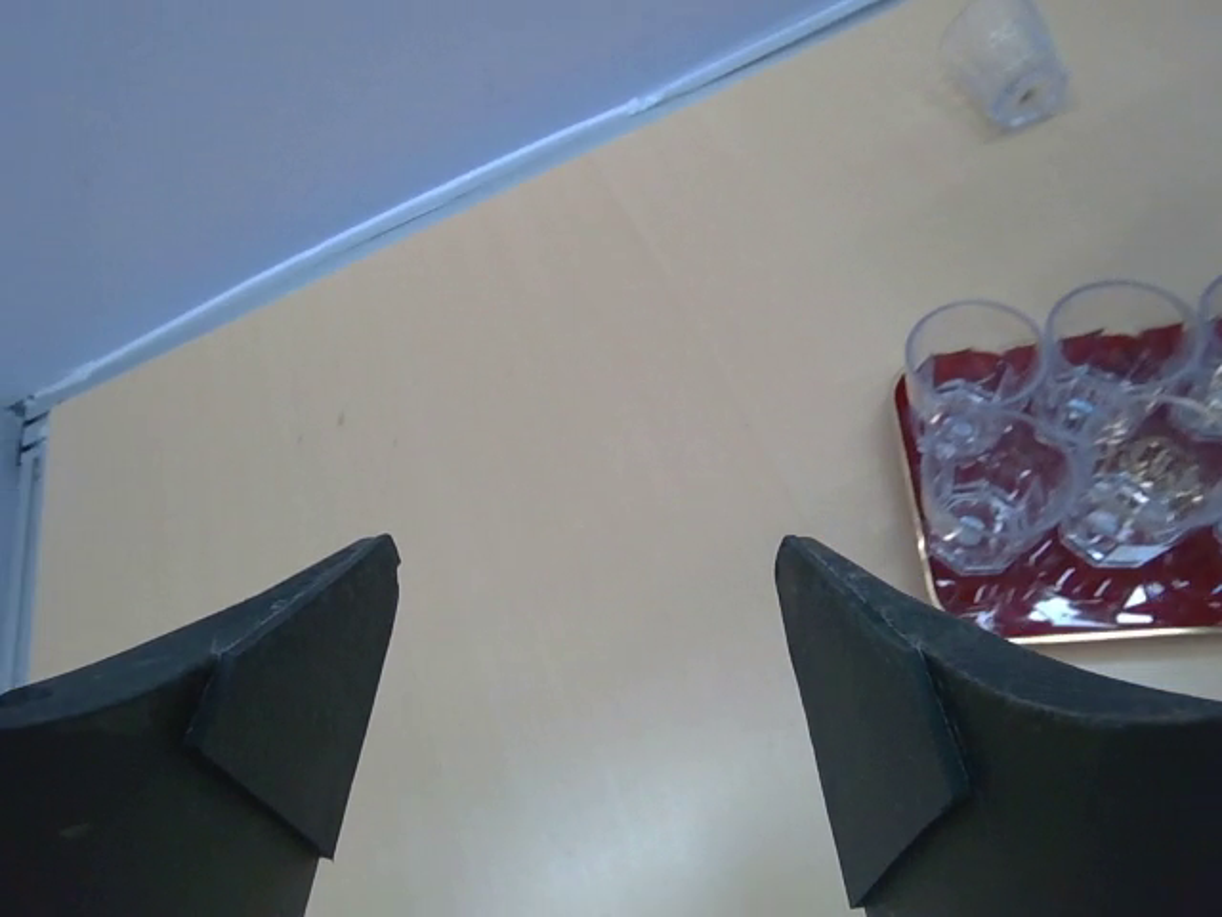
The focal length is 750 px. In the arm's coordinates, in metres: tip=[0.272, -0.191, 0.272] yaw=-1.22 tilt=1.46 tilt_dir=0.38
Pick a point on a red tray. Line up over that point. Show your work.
Red tray: at (1051, 600)
Going straight down, the gripper lands at: (735, 779)
Gap right in the picture ≈ 0.157 m
Gap up in the picture ≈ 0.067 m
Picture right, in the arm's axes = (cos(yaw), sin(yaw)) = (cos(-1.22), sin(-1.22)) = (0.344, -0.939)
Picture up, in the arm's axes = (-sin(yaw), cos(yaw)) = (0.939, 0.344)
Move = gap right * picture right + gap up * picture up = 0.157 * (0.344, -0.939) + 0.067 * (0.939, 0.344) = (0.117, -0.124) m
New position = tip + move = (0.272, -0.191) + (0.117, -0.124) = (0.389, -0.315) m
Length of the move = sqrt(0.117^2 + (-0.124)^2) = 0.170 m
Lined up before moving (within 0.02 m)? 0.170 >= 0.02, so no
